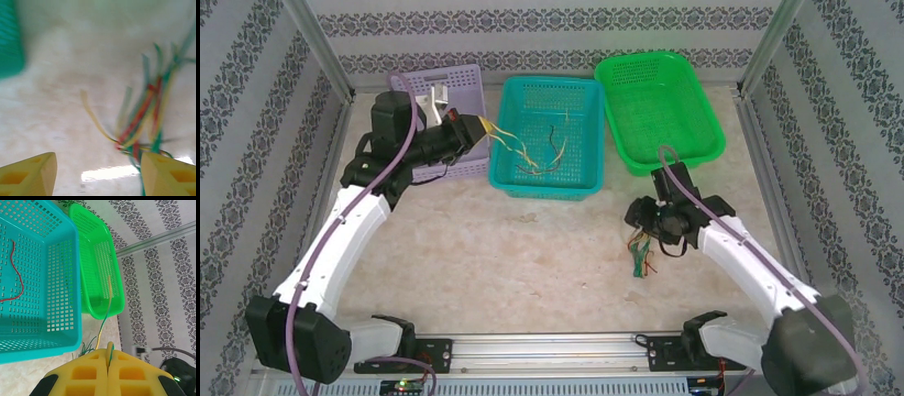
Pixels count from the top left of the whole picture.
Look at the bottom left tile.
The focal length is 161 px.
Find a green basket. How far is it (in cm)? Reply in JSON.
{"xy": [101, 253], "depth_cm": 69.8}
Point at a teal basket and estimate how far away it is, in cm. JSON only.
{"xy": [60, 334], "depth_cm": 39.3}
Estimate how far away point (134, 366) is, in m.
0.072
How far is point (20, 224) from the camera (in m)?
0.405
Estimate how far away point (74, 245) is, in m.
0.443
